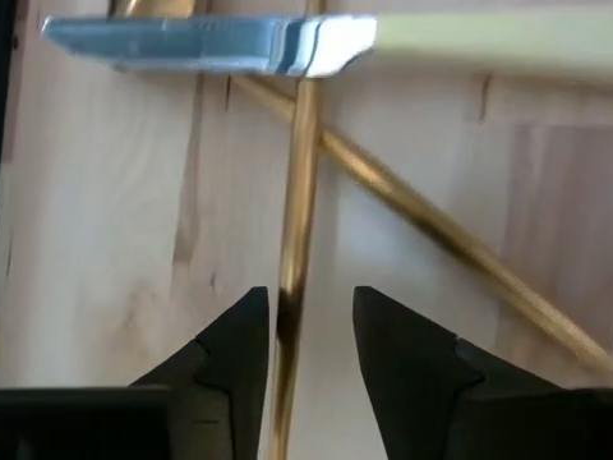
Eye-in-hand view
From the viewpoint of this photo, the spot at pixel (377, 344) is nine centimetres away.
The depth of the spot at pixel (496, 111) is eleven centimetres.
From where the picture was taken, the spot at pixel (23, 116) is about seventeen centimetres away.
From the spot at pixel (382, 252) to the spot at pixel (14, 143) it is sixteen centimetres.
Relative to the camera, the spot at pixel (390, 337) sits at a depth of eight centimetres.
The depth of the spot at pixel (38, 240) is sixteen centimetres.
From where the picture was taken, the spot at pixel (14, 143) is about seventeen centimetres away.
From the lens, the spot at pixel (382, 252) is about twelve centimetres away.
